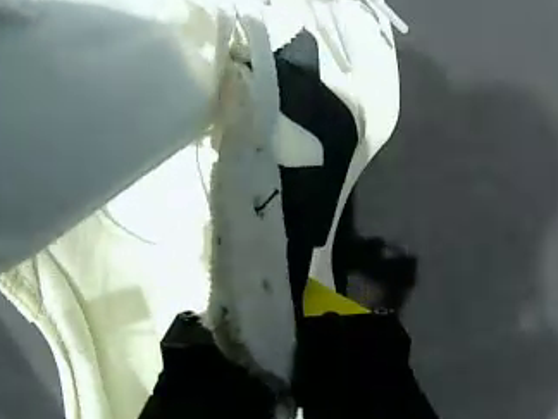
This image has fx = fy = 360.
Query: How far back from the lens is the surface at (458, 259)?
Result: 18.4 centimetres, roughly.
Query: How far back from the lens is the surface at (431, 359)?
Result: 19.4 centimetres, roughly.
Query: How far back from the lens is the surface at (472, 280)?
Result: 18.5 centimetres, roughly.
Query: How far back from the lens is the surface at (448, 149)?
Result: 17.7 centimetres, roughly.
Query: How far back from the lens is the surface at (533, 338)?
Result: 18.5 centimetres, roughly.
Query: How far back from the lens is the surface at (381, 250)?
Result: 18.8 centimetres, roughly.
